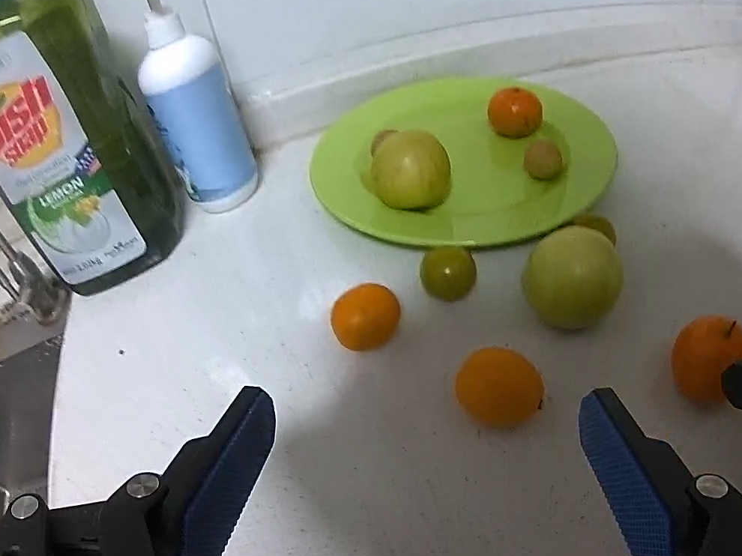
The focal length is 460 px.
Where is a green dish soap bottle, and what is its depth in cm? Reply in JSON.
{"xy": [56, 136], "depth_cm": 20.0}
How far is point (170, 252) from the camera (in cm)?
30.3
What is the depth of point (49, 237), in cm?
23.5
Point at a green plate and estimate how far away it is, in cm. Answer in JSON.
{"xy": [581, 180], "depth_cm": 28.2}
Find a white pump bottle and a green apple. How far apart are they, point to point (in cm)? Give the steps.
White pump bottle: at (195, 121), depth ≈ 27.0 cm
Green apple: at (411, 170), depth ≈ 26.4 cm
Difference in the image plane ≈ 15.1 cm
Depth difference = 27.0 − 26.4 = 0.6 cm
Distance = √(difference in the image plane² + depth difference²) = √(15.1² + 0.6²) = 15.1 cm
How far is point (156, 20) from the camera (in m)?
0.227
